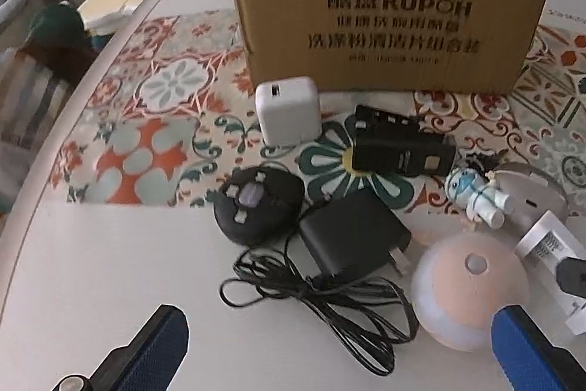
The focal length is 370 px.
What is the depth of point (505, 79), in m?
0.29
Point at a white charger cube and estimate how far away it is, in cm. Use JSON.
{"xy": [288, 104], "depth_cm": 24.7}
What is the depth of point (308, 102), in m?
0.25
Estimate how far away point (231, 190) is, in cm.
22.9
